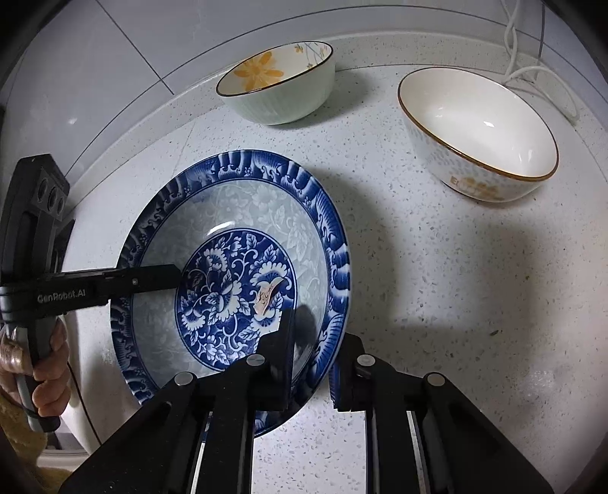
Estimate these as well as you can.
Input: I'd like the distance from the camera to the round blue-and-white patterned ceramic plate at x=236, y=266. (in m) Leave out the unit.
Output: 0.14
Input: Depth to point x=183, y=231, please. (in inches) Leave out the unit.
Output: 6
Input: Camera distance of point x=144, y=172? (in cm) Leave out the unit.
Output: 28
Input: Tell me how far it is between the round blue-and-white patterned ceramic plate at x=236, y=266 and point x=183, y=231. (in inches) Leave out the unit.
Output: 2
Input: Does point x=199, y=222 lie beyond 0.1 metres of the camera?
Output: Yes
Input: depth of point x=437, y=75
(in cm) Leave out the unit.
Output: 12
